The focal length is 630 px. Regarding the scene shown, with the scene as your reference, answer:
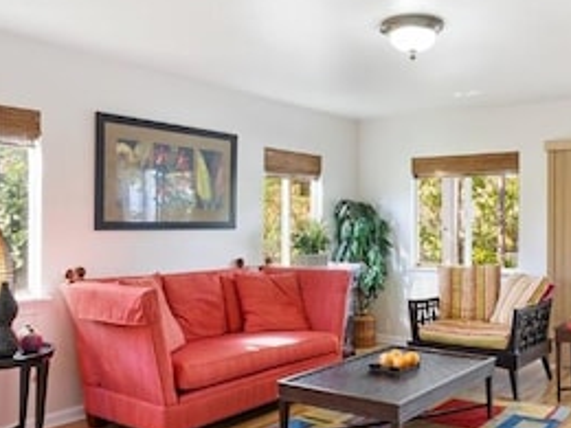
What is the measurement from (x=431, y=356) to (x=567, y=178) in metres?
2.37

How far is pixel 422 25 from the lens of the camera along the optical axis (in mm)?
3306

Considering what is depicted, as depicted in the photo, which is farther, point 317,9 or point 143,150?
point 143,150

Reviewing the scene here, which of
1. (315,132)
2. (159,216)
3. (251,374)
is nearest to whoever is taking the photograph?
(251,374)

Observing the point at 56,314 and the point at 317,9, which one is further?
the point at 56,314

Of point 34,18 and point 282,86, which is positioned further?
point 282,86

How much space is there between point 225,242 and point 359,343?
195cm

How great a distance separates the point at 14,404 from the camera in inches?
157

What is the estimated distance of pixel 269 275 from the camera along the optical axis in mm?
4993

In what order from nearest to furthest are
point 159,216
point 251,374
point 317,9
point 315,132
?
point 317,9 → point 251,374 → point 159,216 → point 315,132

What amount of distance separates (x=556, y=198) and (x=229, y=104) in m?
2.99

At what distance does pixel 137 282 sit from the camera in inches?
168

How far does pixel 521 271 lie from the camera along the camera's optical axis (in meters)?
5.68

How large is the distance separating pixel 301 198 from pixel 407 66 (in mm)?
2168

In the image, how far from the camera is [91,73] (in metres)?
4.44

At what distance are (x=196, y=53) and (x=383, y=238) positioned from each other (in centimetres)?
303

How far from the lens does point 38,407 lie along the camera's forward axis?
352cm

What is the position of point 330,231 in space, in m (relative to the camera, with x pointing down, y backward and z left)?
(0.18, -6.49, -0.49)

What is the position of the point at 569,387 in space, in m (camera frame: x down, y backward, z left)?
(1.34, -4.61, -2.20)

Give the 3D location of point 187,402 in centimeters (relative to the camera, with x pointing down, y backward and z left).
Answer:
(107, -363, 53)

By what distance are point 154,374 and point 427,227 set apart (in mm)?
3664

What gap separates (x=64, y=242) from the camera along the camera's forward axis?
4.27m

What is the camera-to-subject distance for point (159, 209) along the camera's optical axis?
484 centimetres
